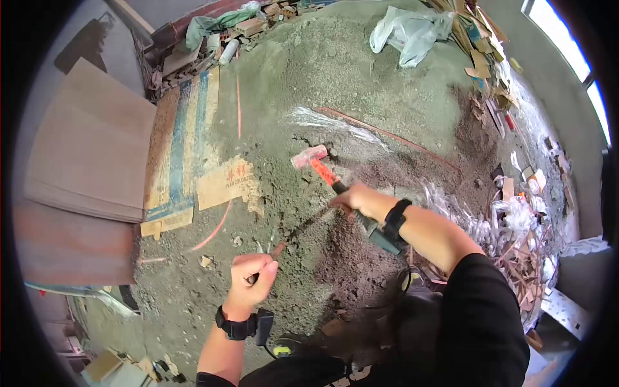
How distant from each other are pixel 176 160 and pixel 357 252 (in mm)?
934

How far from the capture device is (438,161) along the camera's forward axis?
2.169 feet

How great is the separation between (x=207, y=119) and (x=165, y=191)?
0.420 metres

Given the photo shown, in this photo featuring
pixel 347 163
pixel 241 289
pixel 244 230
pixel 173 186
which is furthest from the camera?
pixel 173 186

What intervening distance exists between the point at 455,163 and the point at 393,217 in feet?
1.863

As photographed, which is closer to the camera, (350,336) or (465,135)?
(350,336)

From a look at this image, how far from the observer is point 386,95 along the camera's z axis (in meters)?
0.685

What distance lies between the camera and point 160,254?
71.2 centimetres

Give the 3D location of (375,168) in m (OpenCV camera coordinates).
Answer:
(0.200, -0.091, 0.623)

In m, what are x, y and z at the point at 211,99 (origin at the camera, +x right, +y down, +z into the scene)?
(-0.553, -0.523, 0.869)

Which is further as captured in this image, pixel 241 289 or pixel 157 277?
pixel 157 277

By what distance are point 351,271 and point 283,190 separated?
13.54 inches

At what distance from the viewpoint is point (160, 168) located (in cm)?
82.1

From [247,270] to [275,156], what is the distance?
525 millimetres

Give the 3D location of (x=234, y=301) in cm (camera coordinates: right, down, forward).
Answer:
(-11.7, 15.5, 24.5)

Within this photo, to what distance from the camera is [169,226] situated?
0.723 metres

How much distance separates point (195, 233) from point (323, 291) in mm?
558

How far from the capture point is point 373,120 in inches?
27.52

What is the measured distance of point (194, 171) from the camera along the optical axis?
2.556ft

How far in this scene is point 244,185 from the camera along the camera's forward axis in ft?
2.307

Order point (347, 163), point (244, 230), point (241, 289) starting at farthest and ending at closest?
1. point (244, 230)
2. point (347, 163)
3. point (241, 289)

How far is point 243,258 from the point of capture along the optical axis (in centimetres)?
24.9
